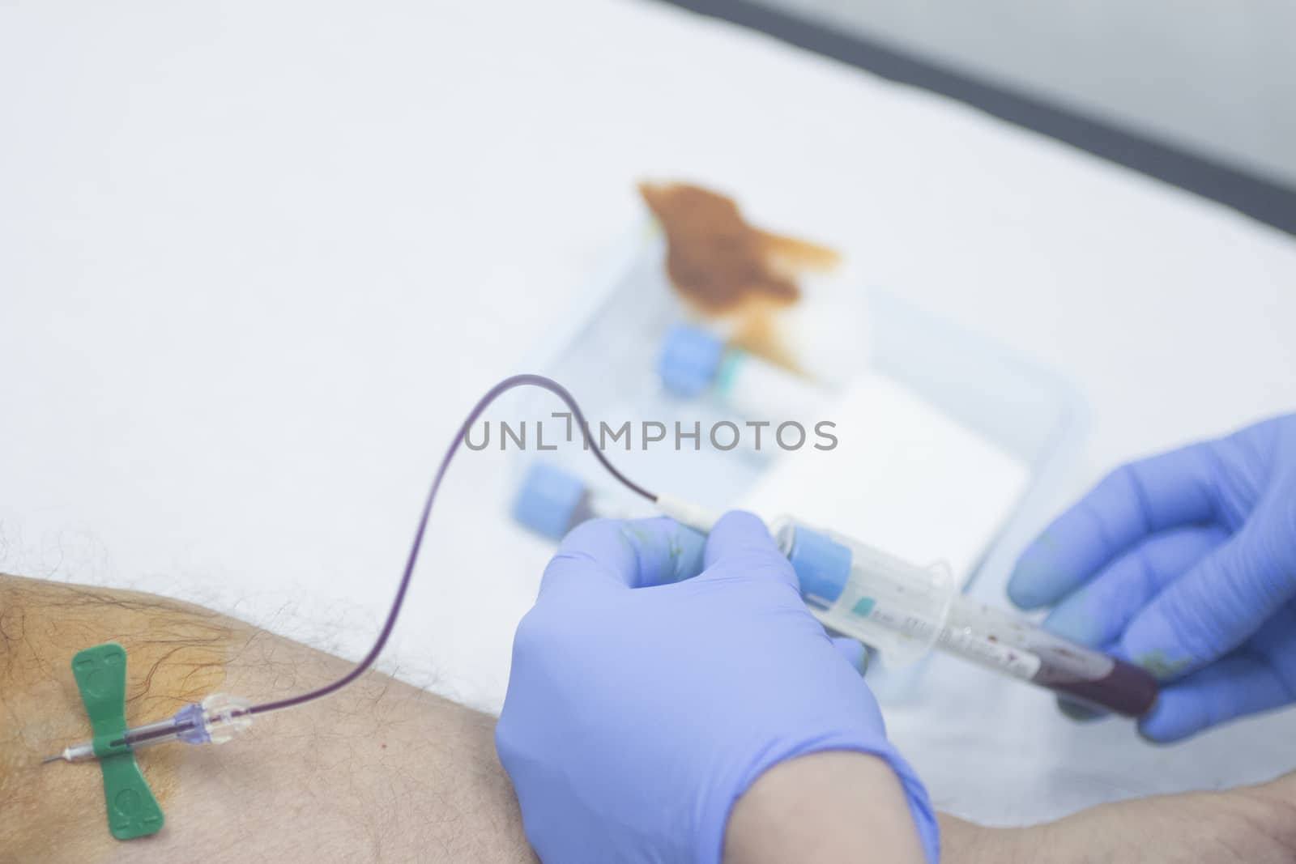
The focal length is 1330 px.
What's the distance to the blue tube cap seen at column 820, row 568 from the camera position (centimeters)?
26.0 centimeters
